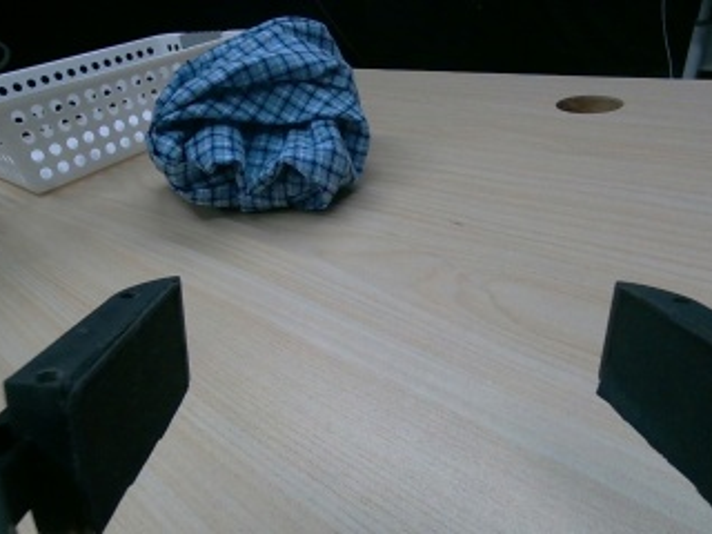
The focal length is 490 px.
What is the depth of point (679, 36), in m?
1.78
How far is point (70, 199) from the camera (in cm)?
37.3
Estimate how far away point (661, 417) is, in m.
0.08
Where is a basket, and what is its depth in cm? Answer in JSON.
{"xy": [45, 121], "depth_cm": 36.7}
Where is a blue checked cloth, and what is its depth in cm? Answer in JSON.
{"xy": [259, 127], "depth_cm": 29.2}
